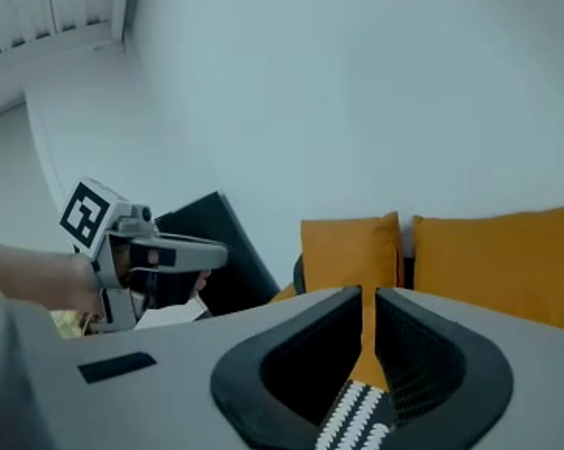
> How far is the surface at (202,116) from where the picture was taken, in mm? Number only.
1079
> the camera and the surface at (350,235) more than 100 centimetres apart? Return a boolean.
False
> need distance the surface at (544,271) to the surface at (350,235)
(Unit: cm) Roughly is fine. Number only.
41
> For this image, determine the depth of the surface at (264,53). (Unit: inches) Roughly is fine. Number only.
23
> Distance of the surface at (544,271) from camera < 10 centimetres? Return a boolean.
False
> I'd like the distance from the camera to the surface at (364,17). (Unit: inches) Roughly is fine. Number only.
13
